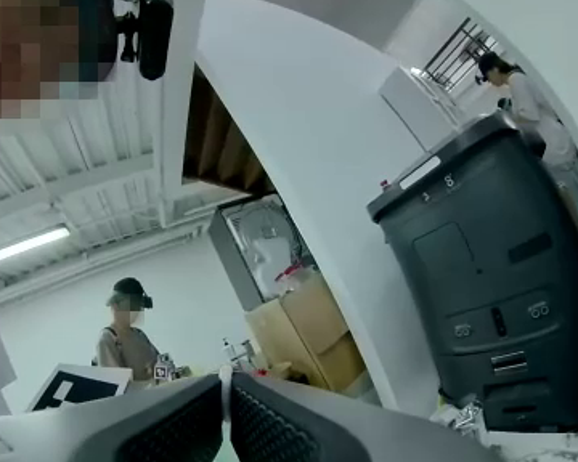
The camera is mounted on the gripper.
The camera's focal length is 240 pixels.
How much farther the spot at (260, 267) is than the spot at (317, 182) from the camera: 2.1 ft.
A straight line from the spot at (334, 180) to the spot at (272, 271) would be 2.8 ft long.
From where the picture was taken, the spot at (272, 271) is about 5.6 ft away.
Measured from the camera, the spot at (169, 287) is 9.9 ft away.
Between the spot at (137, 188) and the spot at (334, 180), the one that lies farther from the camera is the spot at (137, 188).
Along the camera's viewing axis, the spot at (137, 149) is 6.1 ft out.
